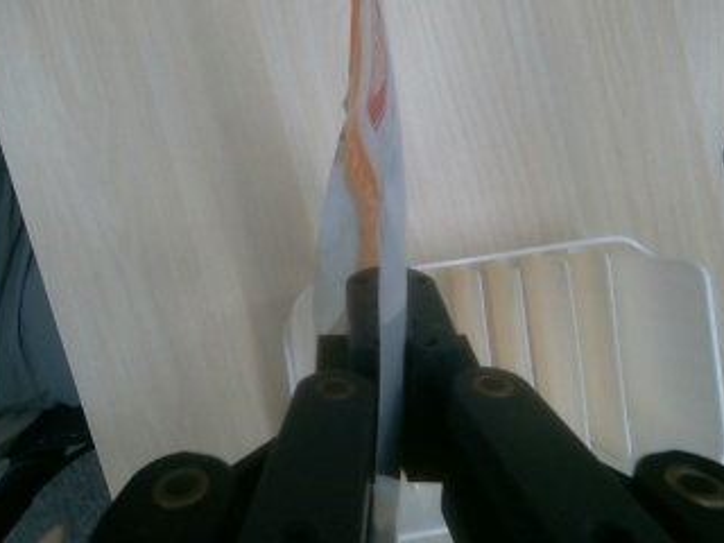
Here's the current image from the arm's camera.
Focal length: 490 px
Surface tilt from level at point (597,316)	33°
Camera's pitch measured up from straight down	6°
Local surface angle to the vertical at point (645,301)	25°
